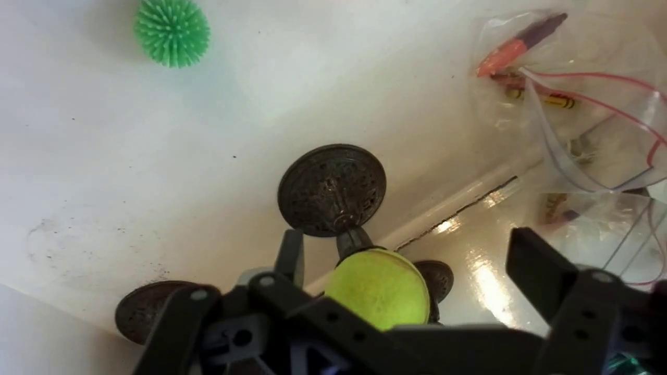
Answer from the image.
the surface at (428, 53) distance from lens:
27.2 cm
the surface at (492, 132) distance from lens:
32.7 cm
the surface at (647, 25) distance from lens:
30.3 cm
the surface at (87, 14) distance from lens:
20.9 cm
